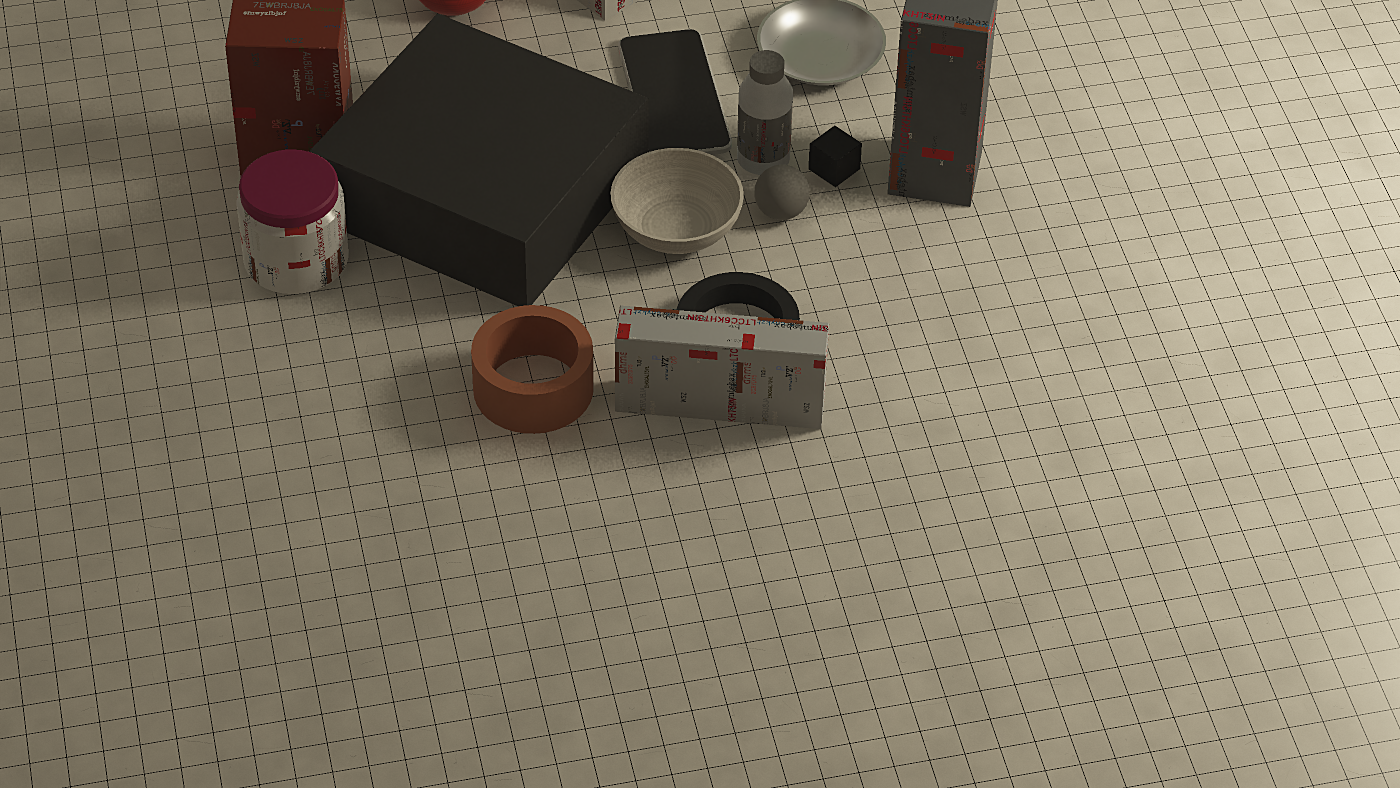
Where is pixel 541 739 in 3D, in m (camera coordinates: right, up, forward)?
(-0.121, -0.263, 2.644)

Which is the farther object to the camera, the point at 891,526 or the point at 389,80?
the point at 389,80

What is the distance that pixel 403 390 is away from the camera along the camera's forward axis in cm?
288.1

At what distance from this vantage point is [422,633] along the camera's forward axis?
271.0 cm

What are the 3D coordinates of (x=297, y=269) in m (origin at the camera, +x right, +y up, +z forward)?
(-0.339, 0.105, 2.923)

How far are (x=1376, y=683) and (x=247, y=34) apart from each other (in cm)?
107.8

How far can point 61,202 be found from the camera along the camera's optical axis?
3022 mm

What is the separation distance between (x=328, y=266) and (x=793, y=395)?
0.42 m

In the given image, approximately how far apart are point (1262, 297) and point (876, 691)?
1.793ft

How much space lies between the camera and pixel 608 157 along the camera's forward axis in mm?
2974

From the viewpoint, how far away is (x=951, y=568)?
276.2 centimetres

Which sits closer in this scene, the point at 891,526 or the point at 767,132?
the point at 891,526

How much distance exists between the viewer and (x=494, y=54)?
3036mm

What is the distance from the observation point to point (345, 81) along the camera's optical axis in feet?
9.82

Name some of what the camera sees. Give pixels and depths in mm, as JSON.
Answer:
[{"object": "box", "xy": [720, 367], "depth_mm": 2814}, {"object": "bowl", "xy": [823, 40], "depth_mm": 3170}]

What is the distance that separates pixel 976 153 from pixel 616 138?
1.020ft

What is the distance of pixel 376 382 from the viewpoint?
9.470 ft
